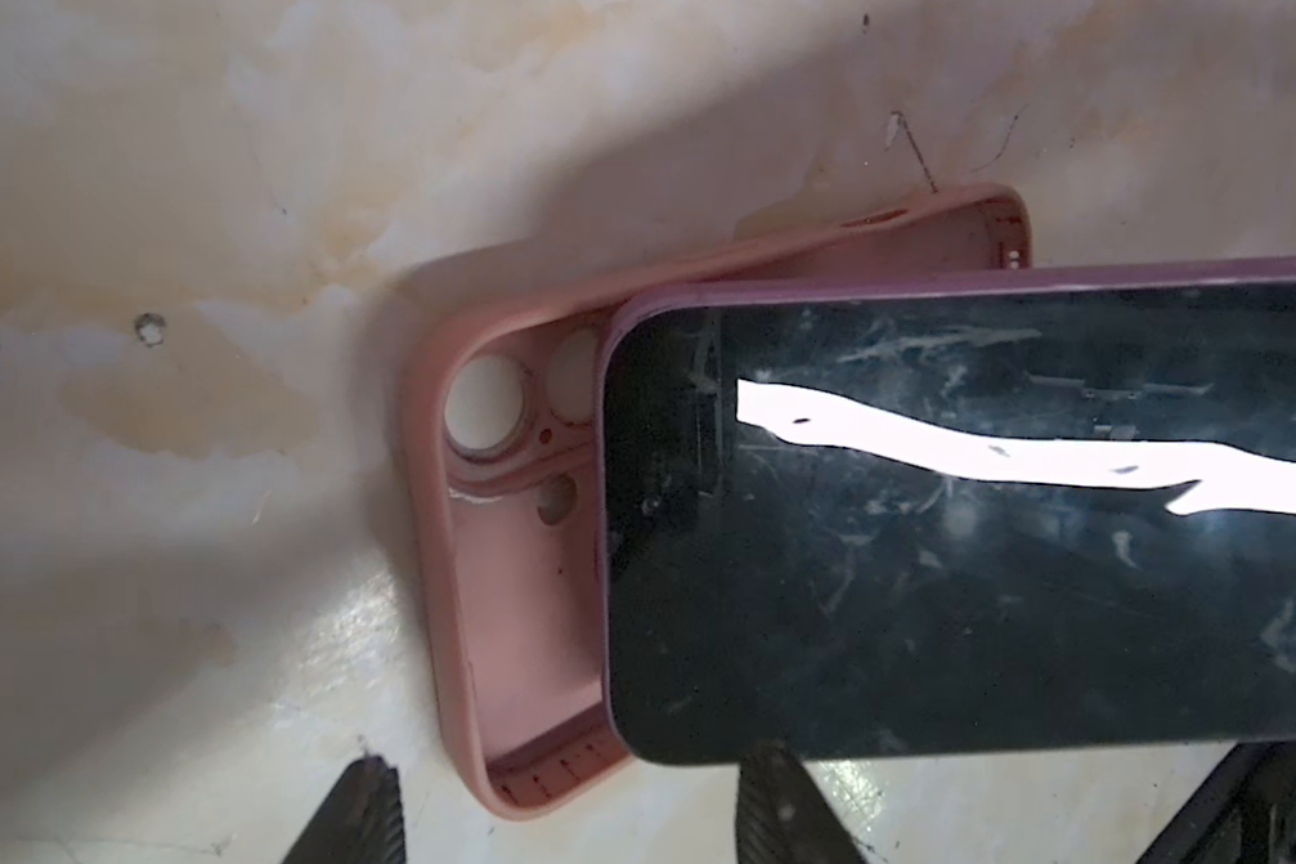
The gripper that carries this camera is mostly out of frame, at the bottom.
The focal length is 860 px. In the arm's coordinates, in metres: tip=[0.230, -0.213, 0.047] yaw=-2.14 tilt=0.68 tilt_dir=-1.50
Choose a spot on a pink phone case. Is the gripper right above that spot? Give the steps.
Pink phone case: pixel (502, 509)
Where the gripper would land: (408, 670)
Offset right in the picture ≈ 0.015 m
Offset up in the picture ≈ 0.021 m
Picture right, in the arm's axes = (cos(yaw), sin(yaw)) = (cos(-2.14), sin(-2.14)) = (-0.539, -0.842)
Picture up, in the arm's axes = (-sin(yaw), cos(yaw)) = (0.842, -0.539)
Move = offset right × picture right + offset up × picture up = 0.015 × (-0.539, -0.842) + 0.021 × (0.842, -0.539) = (0.010, -0.024) m
Goal = tip + move = (0.230, -0.213) + (0.010, -0.024) = (0.240, -0.237) m
Length of the move = √(0.010² + (-0.024)²) = 0.026 m
Lined up (within 0.02 m)? 0.026 ≥ 0.02, so no
